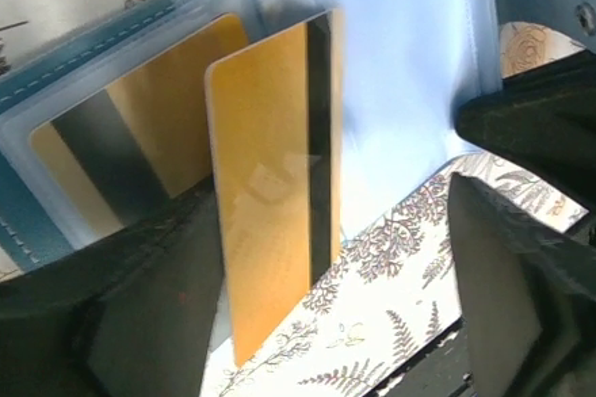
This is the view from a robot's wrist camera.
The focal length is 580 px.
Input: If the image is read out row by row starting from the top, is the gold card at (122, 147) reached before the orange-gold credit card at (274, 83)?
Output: no
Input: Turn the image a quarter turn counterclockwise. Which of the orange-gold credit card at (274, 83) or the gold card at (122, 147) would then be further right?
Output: the gold card
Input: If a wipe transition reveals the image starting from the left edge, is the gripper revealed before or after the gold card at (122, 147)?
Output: after
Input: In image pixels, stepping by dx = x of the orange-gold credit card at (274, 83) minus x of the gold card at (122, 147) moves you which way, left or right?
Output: right
